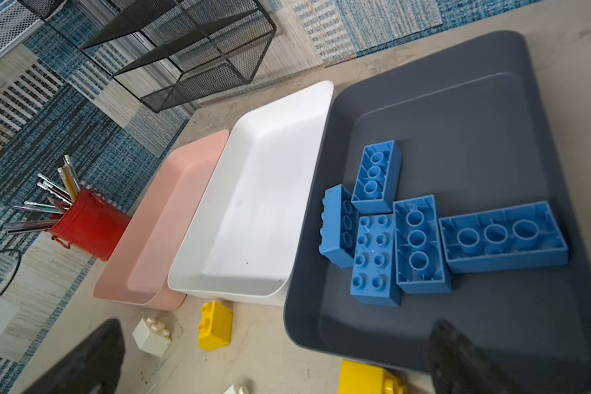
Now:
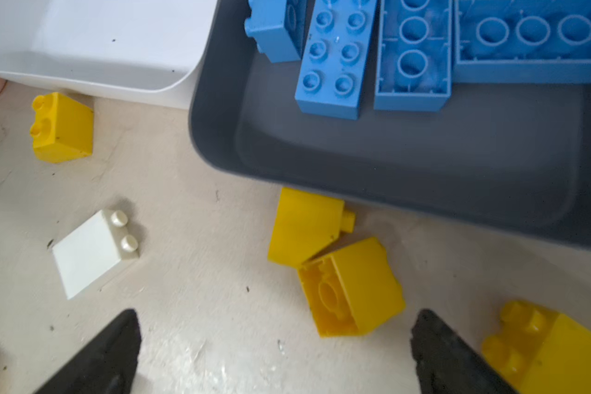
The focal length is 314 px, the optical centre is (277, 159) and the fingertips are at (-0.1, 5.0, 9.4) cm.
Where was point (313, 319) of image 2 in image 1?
out of view
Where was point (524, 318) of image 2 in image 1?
out of view
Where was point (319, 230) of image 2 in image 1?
out of view
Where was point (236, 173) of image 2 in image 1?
[310, 350]
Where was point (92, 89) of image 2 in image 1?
[232, 297]
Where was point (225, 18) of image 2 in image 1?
[305, 245]
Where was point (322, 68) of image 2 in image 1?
[365, 272]
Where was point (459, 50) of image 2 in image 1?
[447, 251]
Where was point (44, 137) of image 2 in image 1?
[205, 331]
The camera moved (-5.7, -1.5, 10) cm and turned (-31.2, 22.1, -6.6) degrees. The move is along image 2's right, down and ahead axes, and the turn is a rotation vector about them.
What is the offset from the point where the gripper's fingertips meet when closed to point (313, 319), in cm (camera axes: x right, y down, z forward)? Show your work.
Same point in image 1: out of view, so can't triangulate
Depth ≈ 14.9 cm
Right of the camera ≈ 1.7 cm
Down from the camera ≈ 7.1 cm
From the fingertips = (right, down, depth) − fingertips = (1.7, 7.1, 14.9) − (-0.1, 5.0, 9.4) = (1.8, 2.1, 5.5) cm
Between the fingers? no
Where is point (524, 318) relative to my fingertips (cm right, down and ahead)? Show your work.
Same point in image 1: out of view, so can't triangulate
Depth ≈ 11.9 cm
Right of the camera ≈ 9.4 cm
Down from the camera ≈ 5.6 cm
From the fingertips = (right, down, depth) − fingertips = (9.4, 5.6, 11.9) − (-0.1, 5.0, 9.4) = (9.5, 0.6, 2.5) cm
Between the fingers? no
